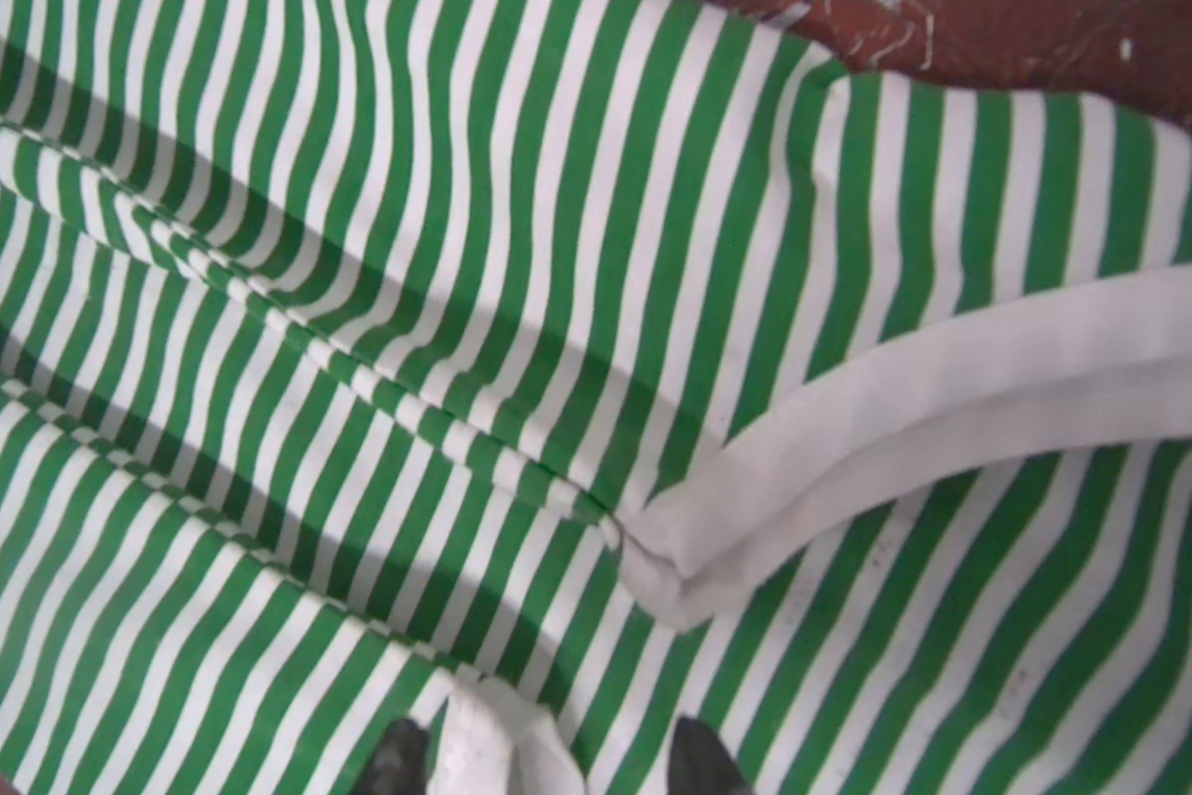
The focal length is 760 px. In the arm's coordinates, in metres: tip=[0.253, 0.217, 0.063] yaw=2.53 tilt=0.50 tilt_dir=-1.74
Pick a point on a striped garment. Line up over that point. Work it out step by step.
Striped garment: at (247, 291)
Where the gripper would land: (590, 599)
Gap right in the picture ≈ -0.067 m
Gap up in the picture ≈ 0.054 m
Picture right, in the arm's axes = (cos(yaw), sin(yaw)) = (cos(2.53), sin(2.53)) = (-0.819, 0.574)
Picture up, in the arm's axes = (-sin(yaw), cos(yaw)) = (-0.574, -0.819)
Move = gap right * picture right + gap up * picture up = -0.067 * (-0.819, 0.574) + 0.054 * (-0.574, -0.819) = (0.024, -0.083) m
New position = tip + move = (0.253, 0.217) + (0.024, -0.083) = (0.277, 0.134) m
Distance to move = sqrt(0.024^2 + (-0.083)^2) = 0.086 m
Lined up before moving (within 0.02 m)? 0.086 >= 0.02, so no
